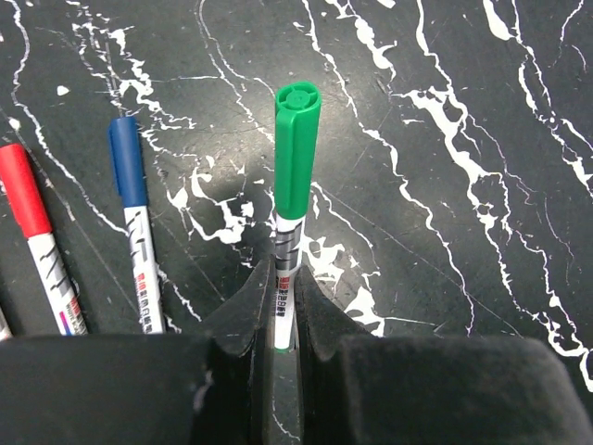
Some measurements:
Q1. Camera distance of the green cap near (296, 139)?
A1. ~9.4 cm

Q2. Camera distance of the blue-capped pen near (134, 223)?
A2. ~17.1 cm

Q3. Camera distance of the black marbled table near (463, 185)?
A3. ~20.3 cm

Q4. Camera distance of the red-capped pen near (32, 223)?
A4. ~16.4 cm

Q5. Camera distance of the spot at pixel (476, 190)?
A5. ~20.4 cm

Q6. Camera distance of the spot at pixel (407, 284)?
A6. ~20.4 cm

